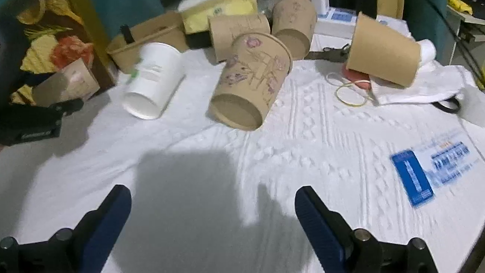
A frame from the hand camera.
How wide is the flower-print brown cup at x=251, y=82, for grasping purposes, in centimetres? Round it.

6

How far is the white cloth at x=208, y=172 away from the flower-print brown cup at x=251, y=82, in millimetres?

94

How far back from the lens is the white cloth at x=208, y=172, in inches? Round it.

8

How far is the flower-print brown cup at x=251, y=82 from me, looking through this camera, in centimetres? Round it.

20

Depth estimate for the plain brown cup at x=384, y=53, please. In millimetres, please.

183

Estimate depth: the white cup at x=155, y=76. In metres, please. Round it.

0.27

